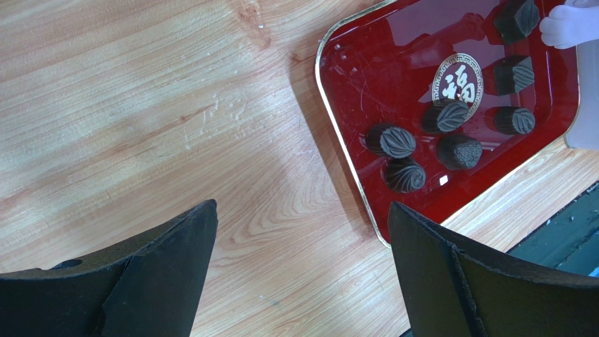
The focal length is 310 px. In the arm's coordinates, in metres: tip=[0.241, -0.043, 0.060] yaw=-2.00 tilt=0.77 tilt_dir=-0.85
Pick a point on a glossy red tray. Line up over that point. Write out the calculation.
Glossy red tray: at (412, 41)
Where the gripper would land: (271, 185)
Gap right in the picture ≈ 0.105 m
Gap up in the picture ≈ 0.098 m
Picture right, in the arm's axes = (cos(yaw), sin(yaw)) = (cos(-2.00), sin(-2.00)) = (-0.416, -0.909)
Picture up, in the arm's axes = (-sin(yaw), cos(yaw)) = (0.909, -0.416)
Move = gap right × picture right + gap up × picture up = 0.105 × (-0.416, -0.909) + 0.098 × (0.909, -0.416) = (0.045, -0.136) m
Goal = tip + move = (0.241, -0.043) + (0.045, -0.136) = (0.286, -0.179) m
Distance to move = √(0.045² + (-0.136)²) = 0.143 m
Lined up before the move (within 0.02 m)? 0.143 ≥ 0.02, so no
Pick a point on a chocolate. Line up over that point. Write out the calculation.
Chocolate: at (460, 148)
Where the gripper would land: (271, 185)
Gap right in the picture ≈ 0.148 m
Gap up in the picture ≈ 0.022 m
Picture right, in the arm's axes = (cos(yaw), sin(yaw)) = (cos(-2.00), sin(-2.00)) = (-0.416, -0.909)
Picture up, in the arm's axes = (-sin(yaw), cos(yaw)) = (0.909, -0.416)
Move = gap right × picture right + gap up × picture up = 0.148 × (-0.416, -0.909) + 0.022 × (0.909, -0.416) = (-0.042, -0.144) m
Goal = tip + move = (0.241, -0.043) + (-0.042, -0.144) = (0.199, -0.187) m
Distance to move = √((-0.042)² + (-0.144)²) = 0.150 m
Lined up before the move (within 0.02 m)? 0.150 ≥ 0.02, so no
